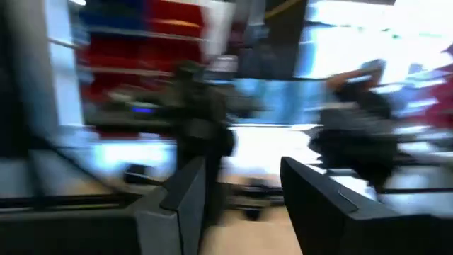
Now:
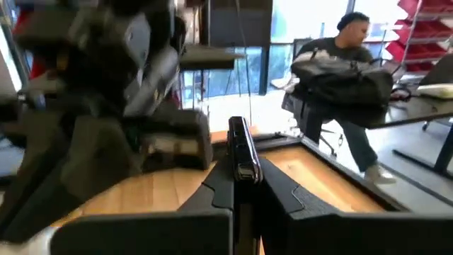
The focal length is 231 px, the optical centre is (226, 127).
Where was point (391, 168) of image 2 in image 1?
hidden
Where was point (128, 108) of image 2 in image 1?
hidden
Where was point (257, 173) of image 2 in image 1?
on the gripper
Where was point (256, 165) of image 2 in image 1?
on the gripper
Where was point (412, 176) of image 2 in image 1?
out of view
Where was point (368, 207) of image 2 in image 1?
out of view
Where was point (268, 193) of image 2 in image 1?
on the gripper
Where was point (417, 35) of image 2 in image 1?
out of view
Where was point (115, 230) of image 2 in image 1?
on the gripper
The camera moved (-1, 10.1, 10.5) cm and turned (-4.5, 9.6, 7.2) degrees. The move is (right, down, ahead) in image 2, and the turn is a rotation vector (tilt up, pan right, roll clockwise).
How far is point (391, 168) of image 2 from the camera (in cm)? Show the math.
Same point in image 1: hidden, so can't triangulate
Depth by eye ≈ 197.5 cm
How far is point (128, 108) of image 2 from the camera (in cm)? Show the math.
Same point in image 1: hidden, so can't triangulate
Depth by eye ≈ 16.8 cm
